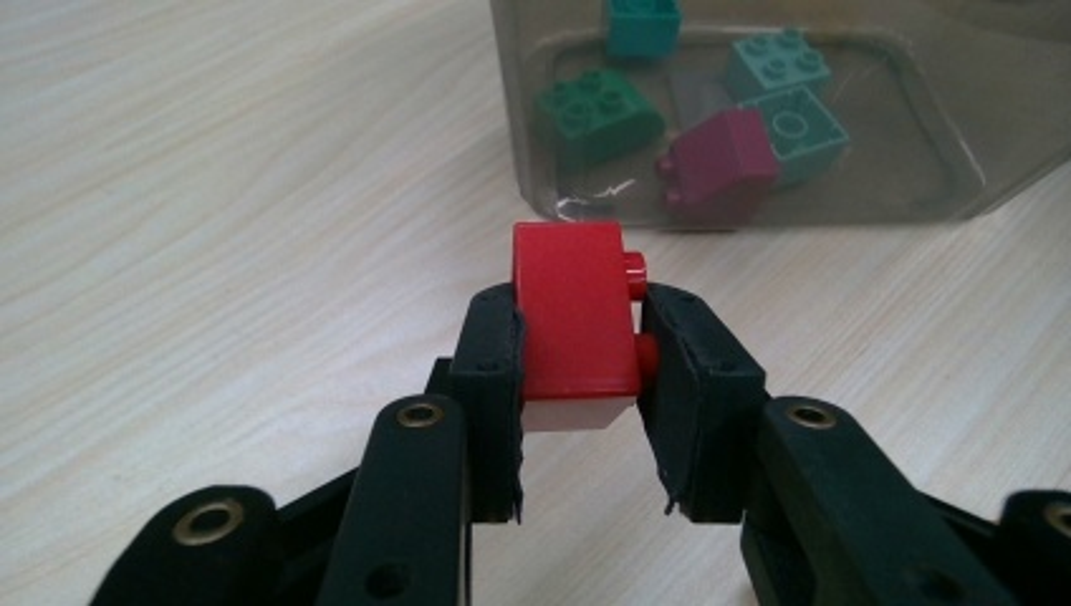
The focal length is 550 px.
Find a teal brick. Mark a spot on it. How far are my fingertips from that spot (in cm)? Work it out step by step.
Where the fingertips would meet: at (582, 339), depth: about 11.4 cm
Teal brick: at (597, 119), depth: about 16.5 cm
Forward = object depth - fingertip depth = 16.5 - 11.4 = 5.1 cm
Right of the fingertips: about 0.9 cm
Down from the fingertips: about -6.3 cm
Distance = sqrt(forward^2 + right^2 + down^2) = sqrt(5.1^2 + 0.9^2 + (-6.3)^2) = 8.2 cm
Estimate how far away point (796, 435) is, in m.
0.068
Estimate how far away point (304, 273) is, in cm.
21.3
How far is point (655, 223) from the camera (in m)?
0.215
